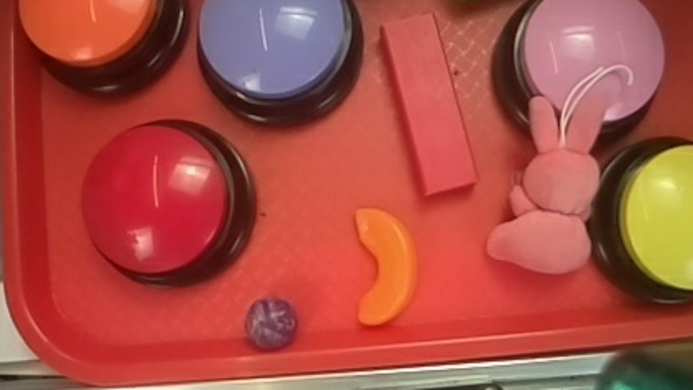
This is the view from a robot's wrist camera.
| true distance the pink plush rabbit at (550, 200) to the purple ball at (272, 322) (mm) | 148 |
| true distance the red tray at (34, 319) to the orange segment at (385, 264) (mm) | 185 |
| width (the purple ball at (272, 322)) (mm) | 25 |
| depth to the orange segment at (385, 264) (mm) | 286 |
